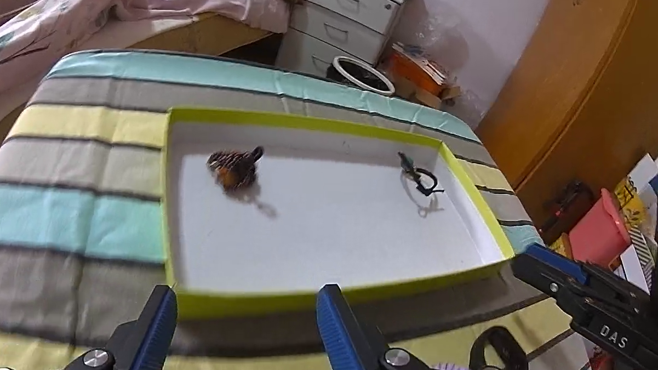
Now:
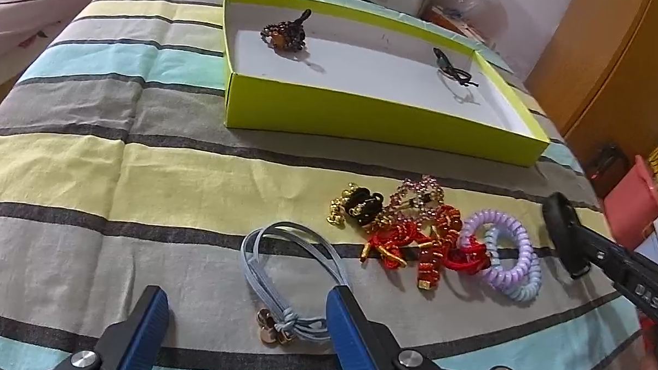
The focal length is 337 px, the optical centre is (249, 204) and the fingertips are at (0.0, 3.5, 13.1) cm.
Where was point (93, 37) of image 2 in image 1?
[26, 176]
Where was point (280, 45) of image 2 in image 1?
[228, 185]
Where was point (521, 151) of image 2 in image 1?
[484, 274]
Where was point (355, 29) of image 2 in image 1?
[314, 139]
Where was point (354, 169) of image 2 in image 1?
[303, 352]
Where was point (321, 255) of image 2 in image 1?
out of view
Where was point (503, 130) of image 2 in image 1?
[465, 272]
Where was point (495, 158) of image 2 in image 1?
[455, 284]
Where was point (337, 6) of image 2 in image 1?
[295, 115]
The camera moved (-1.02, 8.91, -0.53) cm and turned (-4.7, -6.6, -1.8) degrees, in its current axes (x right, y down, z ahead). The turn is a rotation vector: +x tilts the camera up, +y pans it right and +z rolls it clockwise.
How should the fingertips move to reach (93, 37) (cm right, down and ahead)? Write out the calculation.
Same point in image 1: (26, 176)
Lens distortion: too large to triangulate
Depth ~ 22.0 cm
Right of the camera ~ -12.2 cm
Down from the camera ~ -13.1 cm
From the fingertips = (right, down, depth) - fingertips = (-12.2, -13.1, 22.0) - (0.0, 3.5, 13.1) = (-12.2, -16.6, 8.9) cm
Would closing now pinch that exact spot? no
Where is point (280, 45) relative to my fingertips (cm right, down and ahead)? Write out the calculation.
Same point in image 1: (228, 185)
Lens distortion: too large to triangulate
Depth ~ 23.9 cm
Right of the camera ~ 2.4 cm
Down from the camera ~ -12.3 cm
From the fingertips = (right, down, depth) - fingertips = (2.4, -12.3, 23.9) - (0.0, 3.5, 13.1) = (2.4, -15.8, 10.8) cm
Would closing now pinch that exact spot? no
